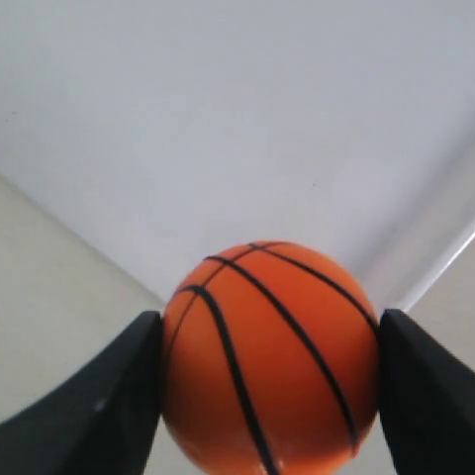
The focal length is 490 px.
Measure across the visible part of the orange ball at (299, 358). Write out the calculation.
Physical size ~ 4.7 cm
Endpoints: (163, 358), (377, 358)
Apparent size = 377 - 163 = 214 px
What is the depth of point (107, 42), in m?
0.195
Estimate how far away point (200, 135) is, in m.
0.194
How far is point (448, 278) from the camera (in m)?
0.190
